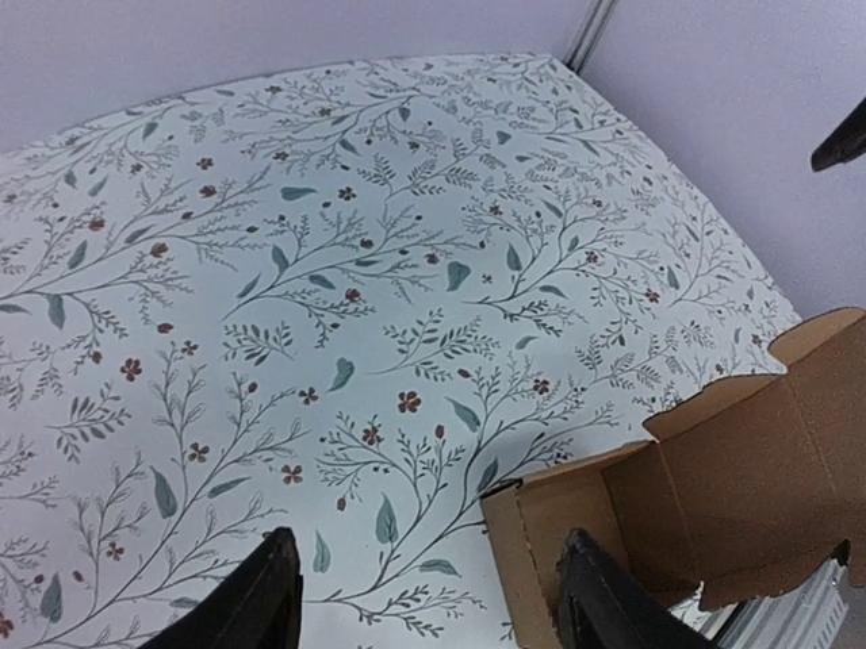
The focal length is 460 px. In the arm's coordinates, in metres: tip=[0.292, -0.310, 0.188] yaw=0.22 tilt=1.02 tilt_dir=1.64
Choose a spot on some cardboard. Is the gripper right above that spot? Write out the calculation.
Cardboard: at (744, 494)
Where the gripper would land: (353, 570)
Error right in the picture ≈ 0.211 m
Error up in the picture ≈ 0.024 m
Picture right, in the arm's axes = (cos(yaw), sin(yaw)) = (cos(0.22), sin(0.22)) = (0.976, 0.218)
Picture up, in the arm's axes = (-sin(yaw), cos(yaw)) = (-0.218, 0.976)
Move = error right × picture right + error up × picture up = 0.211 × (0.976, 0.218) + 0.024 × (-0.218, 0.976) = (0.201, 0.069) m
Goal = tip + move = (0.292, -0.310) + (0.201, 0.069) = (0.493, -0.241) m
Length of the move = √(0.201² + 0.069²) = 0.213 m
Lined up (within 0.02 m)? 0.213 ≥ 0.02, so no
